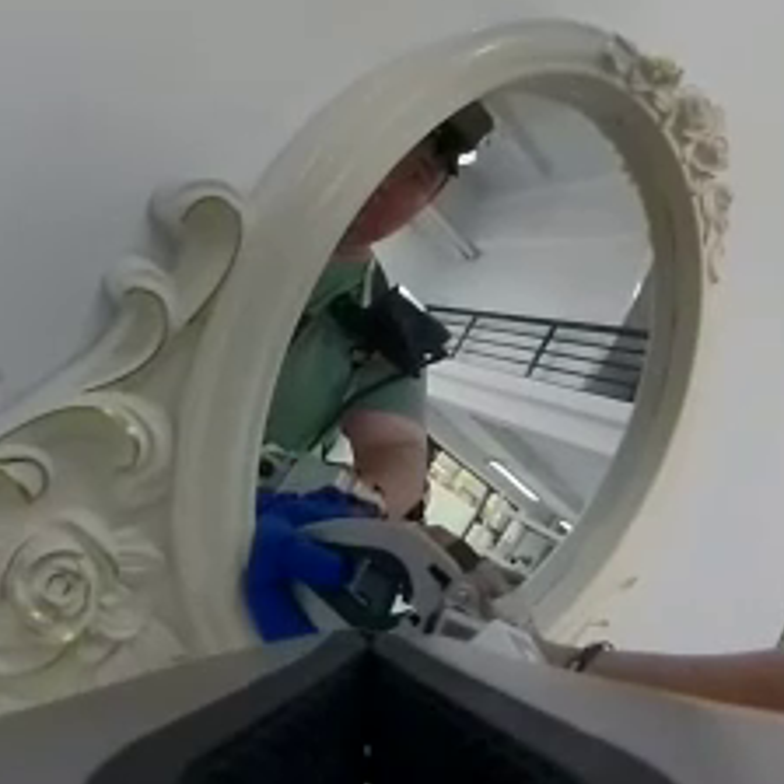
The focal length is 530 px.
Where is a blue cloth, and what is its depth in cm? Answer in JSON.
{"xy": [285, 558], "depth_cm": 32.0}
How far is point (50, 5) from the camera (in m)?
0.239
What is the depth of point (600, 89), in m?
0.414
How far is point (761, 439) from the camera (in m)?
0.796
